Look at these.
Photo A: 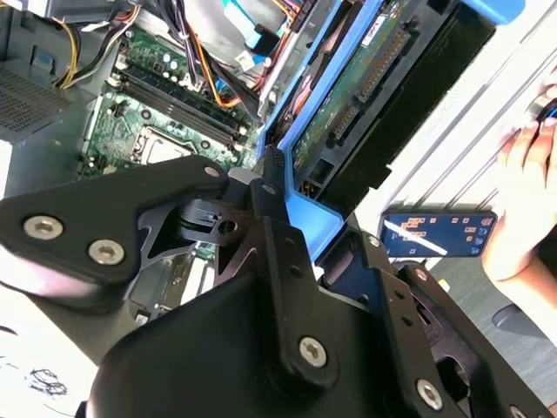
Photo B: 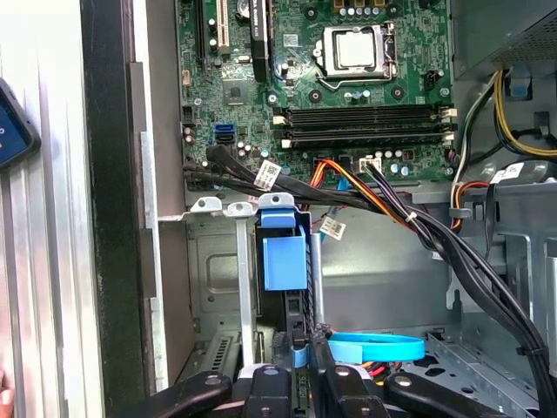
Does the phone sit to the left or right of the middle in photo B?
left

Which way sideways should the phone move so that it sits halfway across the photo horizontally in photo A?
left

